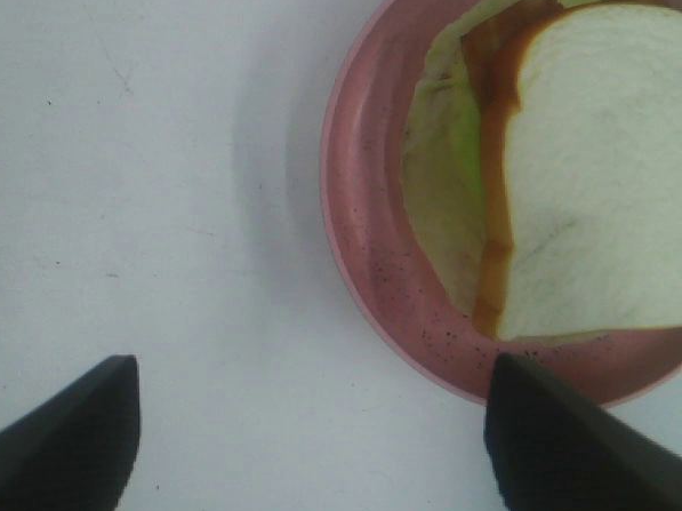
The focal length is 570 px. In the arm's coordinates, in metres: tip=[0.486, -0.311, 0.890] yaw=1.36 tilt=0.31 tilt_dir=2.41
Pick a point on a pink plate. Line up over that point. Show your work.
Pink plate: at (393, 284)
Where the gripper would land: (261, 285)
Error right in the image ≈ 0.060 m
Error up in the image ≈ 0.001 m
Image right, in the arm's axes = (cos(yaw), sin(yaw)) = (cos(1.36), sin(1.36)) = (0.209, 0.978)
Image up, in the arm's axes = (-sin(yaw), cos(yaw)) = (-0.978, 0.209)
Move = error right × image right + error up × image up = 0.060 × (0.209, 0.978) + 0.001 × (-0.978, 0.209) = (0.012, 0.059) m
New position = tip + move = (0.486, -0.311) + (0.012, 0.059) = (0.498, -0.252) m
Distance to move = √(0.012² + 0.059²) = 0.060 m
Already lined up (within 0.02 m)? 0.060 ≥ 0.02, so no
